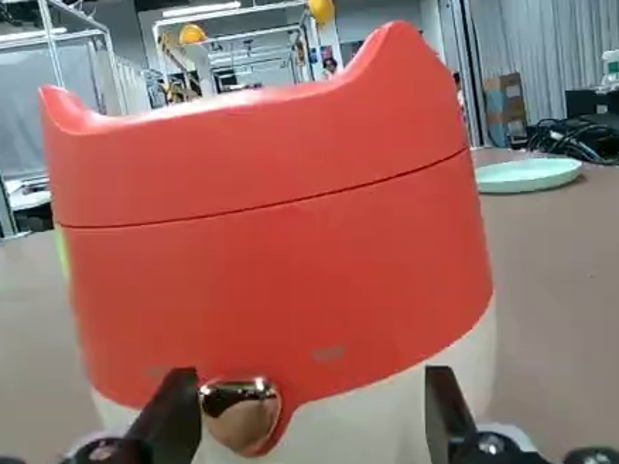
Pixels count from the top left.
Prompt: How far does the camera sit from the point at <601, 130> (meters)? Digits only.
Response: 0.963

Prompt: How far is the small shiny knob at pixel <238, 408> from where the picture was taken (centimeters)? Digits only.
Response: 16.8

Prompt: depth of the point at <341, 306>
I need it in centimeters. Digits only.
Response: 16.9

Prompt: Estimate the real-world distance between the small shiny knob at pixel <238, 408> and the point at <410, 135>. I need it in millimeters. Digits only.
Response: 98

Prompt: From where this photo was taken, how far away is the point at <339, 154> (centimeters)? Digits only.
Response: 16.0

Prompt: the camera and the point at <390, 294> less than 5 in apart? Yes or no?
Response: no

